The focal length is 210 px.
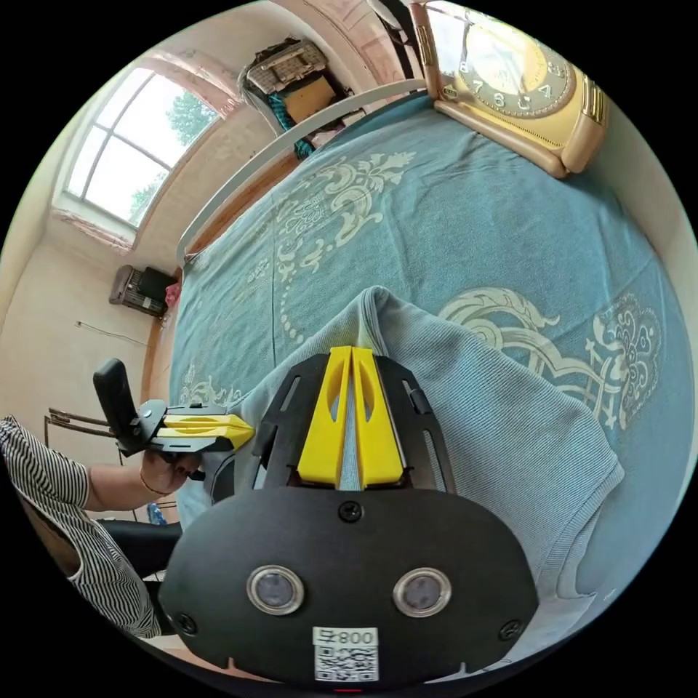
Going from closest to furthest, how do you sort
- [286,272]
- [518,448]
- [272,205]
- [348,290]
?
1. [518,448]
2. [348,290]
3. [286,272]
4. [272,205]

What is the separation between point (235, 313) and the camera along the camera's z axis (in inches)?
13.68

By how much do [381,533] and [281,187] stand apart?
606 millimetres

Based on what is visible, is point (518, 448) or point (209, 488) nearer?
point (518, 448)

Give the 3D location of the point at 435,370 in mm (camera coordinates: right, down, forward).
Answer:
(73, 14, 169)

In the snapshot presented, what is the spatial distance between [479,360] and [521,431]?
71mm

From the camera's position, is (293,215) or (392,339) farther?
(293,215)

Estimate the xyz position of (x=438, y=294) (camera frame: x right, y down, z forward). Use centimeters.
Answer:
(8.7, -5.9, 18.9)

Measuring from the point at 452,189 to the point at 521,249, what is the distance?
127mm

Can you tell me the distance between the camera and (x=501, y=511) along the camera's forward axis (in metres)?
0.11

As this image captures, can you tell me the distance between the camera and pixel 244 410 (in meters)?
0.24

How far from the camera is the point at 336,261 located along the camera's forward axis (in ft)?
0.86

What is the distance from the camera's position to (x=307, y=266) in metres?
0.28

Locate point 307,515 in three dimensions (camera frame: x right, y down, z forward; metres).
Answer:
(-0.012, 0.042, 0.043)

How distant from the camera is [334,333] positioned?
209 millimetres

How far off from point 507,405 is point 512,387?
0.048ft

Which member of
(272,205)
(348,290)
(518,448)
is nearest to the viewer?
(518,448)

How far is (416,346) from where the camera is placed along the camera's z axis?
0.18 m

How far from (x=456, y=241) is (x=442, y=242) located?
16mm

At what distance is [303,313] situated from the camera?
26.6cm

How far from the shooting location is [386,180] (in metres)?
0.25

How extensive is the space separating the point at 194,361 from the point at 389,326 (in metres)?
0.45
